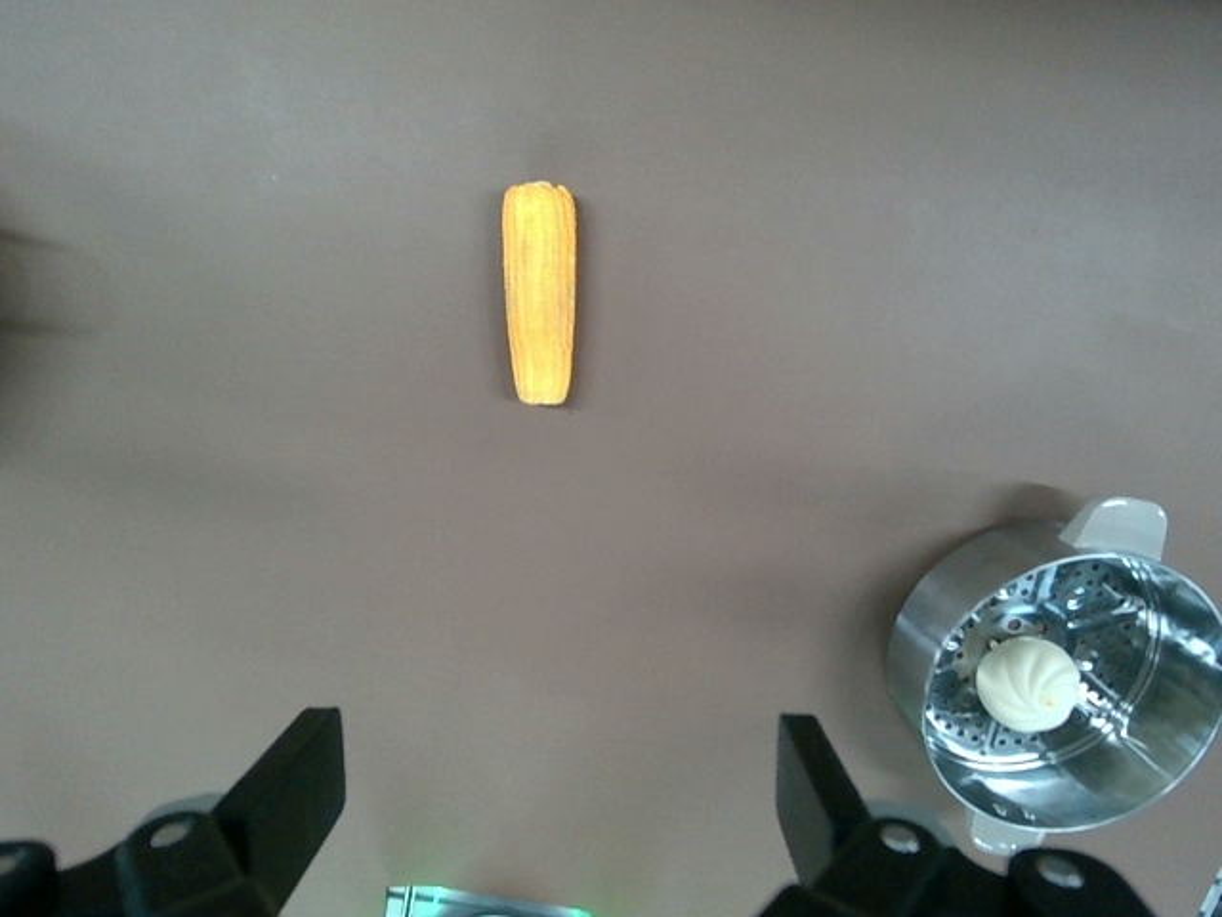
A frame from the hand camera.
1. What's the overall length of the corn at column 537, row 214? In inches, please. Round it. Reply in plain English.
Lengthwise, the corn at column 537, row 214 comes in at around 6 inches.
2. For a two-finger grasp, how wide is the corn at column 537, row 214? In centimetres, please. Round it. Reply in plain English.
From the image, the width of the corn at column 537, row 214 is estimated at 5 centimetres.
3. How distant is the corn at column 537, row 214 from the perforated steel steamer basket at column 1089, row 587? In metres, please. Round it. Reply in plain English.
The Euclidean distance from the perforated steel steamer basket at column 1089, row 587 to the corn at column 537, row 214 measures 0.54 metres.
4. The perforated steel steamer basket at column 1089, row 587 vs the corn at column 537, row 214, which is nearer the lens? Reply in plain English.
Between the perforated steel steamer basket at column 1089, row 587 and the corn at column 537, row 214, the lens is nearest to the corn.
